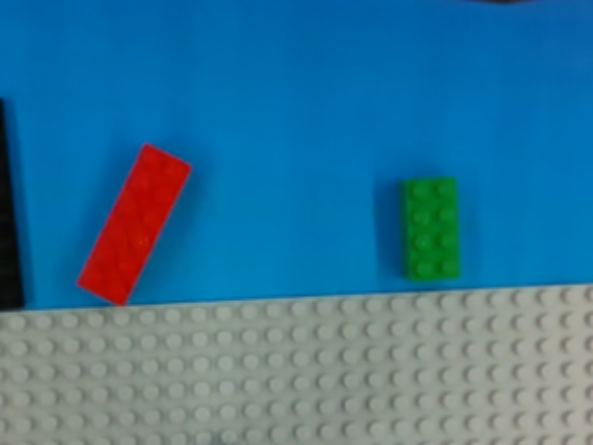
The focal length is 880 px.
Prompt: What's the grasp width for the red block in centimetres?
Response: 1.6 cm

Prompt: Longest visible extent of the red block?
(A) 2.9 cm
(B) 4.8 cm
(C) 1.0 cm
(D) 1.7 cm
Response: (B) 4.8 cm

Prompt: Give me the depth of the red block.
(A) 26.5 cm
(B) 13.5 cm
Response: (A) 26.5 cm

